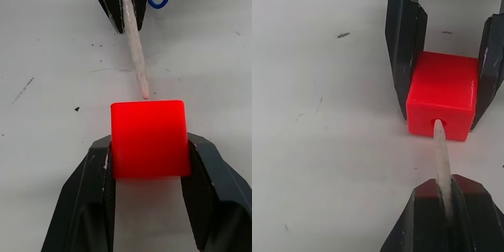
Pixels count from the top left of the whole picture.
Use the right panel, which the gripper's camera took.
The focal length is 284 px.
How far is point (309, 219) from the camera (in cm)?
12.8
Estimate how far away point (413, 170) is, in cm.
13.5
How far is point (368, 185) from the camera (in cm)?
13.3
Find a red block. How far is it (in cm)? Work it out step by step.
Location: (442, 97)
Edge pixels: (408, 91), (476, 100)
Apparent size = √((476 − 408)² + (100 − 91)²) = 69 px
Physical size ≈ 2.9 cm
Distance = focal length × physical size ÷ apparent size = 284 × 2.9 ÷ 69 = 11.9 cm
